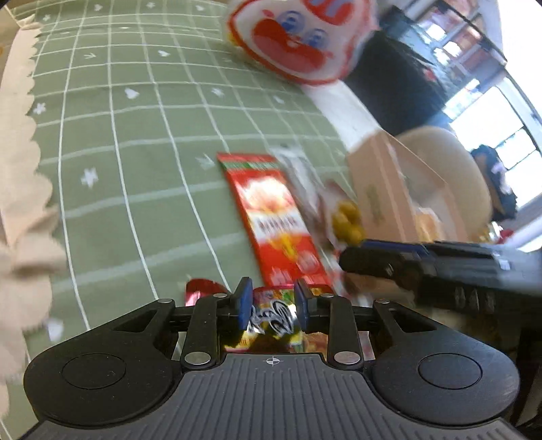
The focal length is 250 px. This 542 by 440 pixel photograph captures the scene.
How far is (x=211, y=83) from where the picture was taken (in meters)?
0.27

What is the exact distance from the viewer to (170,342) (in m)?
0.08

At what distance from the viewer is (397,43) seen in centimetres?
158.5

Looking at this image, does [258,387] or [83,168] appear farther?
[83,168]

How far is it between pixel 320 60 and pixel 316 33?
4.7 cm

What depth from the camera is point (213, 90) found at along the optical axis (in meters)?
0.26

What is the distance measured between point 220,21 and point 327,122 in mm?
303

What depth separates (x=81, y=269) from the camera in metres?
0.12

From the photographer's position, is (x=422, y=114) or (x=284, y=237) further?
(x=422, y=114)

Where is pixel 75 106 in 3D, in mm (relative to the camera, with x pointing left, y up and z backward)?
(181, 109, -163)

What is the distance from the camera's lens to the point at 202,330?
7.5 cm

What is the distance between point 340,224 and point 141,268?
7.09 inches

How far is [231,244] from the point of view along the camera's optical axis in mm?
188

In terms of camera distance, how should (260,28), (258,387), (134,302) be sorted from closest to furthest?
(258,387) → (134,302) → (260,28)

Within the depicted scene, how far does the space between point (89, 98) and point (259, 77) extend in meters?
0.24

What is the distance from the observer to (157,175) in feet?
0.59

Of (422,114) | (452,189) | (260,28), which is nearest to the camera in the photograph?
(260,28)

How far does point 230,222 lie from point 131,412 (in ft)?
0.54

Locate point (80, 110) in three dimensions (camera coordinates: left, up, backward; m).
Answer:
(0.174, 0.103, -0.165)

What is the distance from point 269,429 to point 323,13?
420 millimetres

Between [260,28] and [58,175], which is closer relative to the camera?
[58,175]

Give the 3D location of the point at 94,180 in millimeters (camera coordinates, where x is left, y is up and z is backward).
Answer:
(129, 32, -151)

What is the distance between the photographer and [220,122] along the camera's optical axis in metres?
0.24
